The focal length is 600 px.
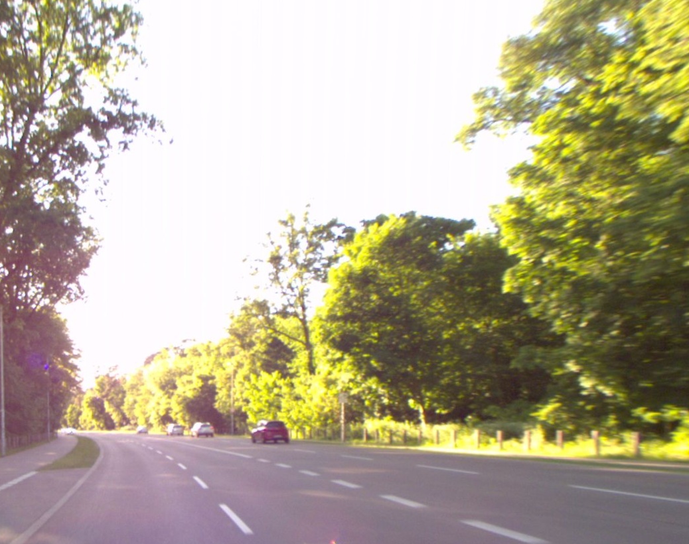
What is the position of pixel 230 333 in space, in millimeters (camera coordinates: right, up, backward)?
(-14101, -7027, -76341)

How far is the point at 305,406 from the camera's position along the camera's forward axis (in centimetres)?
5591

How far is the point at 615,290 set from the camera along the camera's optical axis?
24503 mm

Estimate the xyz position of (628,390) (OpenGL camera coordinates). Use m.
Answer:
(9.48, -4.45, -25.04)

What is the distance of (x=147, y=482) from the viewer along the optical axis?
15.3 m

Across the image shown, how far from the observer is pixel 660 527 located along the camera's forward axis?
29.8ft

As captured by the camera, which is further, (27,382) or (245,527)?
(27,382)

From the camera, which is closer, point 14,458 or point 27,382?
point 14,458

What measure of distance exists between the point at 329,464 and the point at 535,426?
1209 centimetres

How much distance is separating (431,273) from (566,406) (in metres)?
15.1

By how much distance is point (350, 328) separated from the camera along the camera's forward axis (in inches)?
1402

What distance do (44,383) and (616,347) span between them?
39.4 m

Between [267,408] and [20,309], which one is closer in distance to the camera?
[20,309]

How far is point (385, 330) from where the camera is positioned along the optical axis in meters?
39.2

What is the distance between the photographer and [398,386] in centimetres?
3513

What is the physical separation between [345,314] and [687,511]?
1015 inches

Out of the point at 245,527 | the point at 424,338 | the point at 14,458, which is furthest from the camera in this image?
the point at 424,338

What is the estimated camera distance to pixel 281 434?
117ft

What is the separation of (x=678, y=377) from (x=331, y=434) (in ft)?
80.4

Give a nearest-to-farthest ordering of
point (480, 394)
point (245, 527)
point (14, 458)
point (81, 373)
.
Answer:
point (245, 527) → point (14, 458) → point (480, 394) → point (81, 373)

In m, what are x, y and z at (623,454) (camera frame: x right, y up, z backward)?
(8.76, -6.17, -22.82)

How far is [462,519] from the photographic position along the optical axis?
9718mm

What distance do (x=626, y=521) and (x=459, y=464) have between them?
9.90 metres
